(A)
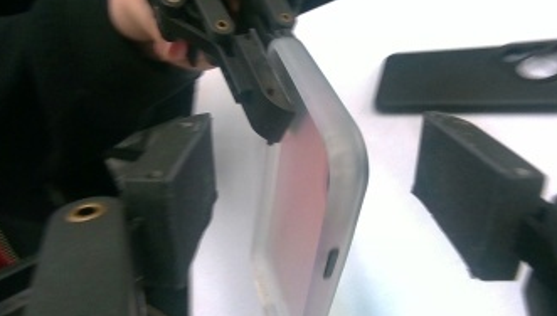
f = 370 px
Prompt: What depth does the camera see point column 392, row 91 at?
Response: 13.0 inches.

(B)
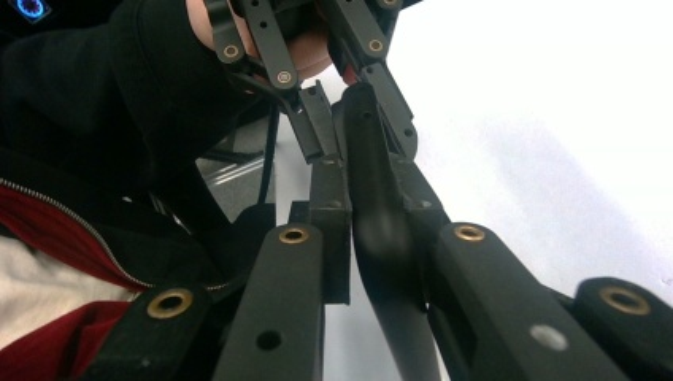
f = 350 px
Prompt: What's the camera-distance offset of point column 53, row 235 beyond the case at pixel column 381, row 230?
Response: 8.2 inches.

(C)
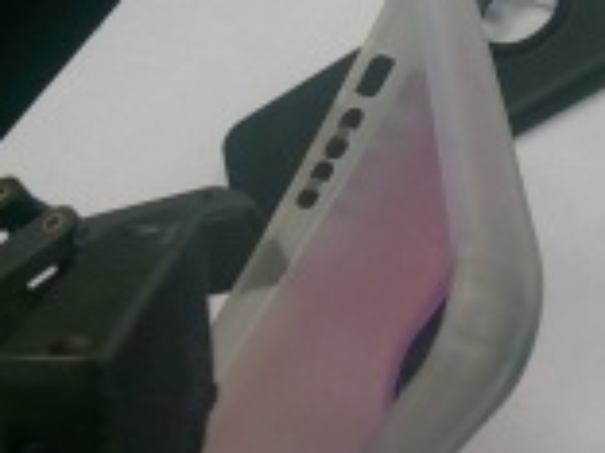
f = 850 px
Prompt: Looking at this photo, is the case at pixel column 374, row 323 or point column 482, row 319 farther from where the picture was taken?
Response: The case at pixel column 374, row 323.

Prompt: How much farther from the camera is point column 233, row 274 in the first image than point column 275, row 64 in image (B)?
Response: 5.5 inches.

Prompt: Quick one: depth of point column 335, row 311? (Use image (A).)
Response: 9.3 inches.

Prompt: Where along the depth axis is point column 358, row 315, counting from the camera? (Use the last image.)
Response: 5.5 inches.

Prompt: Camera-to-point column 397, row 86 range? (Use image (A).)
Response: 13.1 inches.

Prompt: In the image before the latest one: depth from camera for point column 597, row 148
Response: 9.7 inches.

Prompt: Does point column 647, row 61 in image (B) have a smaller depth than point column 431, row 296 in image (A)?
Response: No.

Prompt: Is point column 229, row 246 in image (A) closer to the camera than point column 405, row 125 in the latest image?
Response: No.

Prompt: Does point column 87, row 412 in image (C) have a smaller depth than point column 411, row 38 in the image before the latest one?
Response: Yes.

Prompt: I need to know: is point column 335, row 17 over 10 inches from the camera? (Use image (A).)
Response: Yes.

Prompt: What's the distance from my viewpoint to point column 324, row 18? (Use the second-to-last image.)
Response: 6.7 inches.

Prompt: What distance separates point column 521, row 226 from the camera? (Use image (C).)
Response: 3.4 inches.

